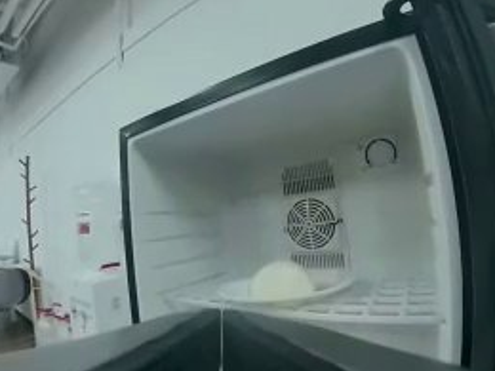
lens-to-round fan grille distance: 43.6 cm
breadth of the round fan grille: 7.8 cm
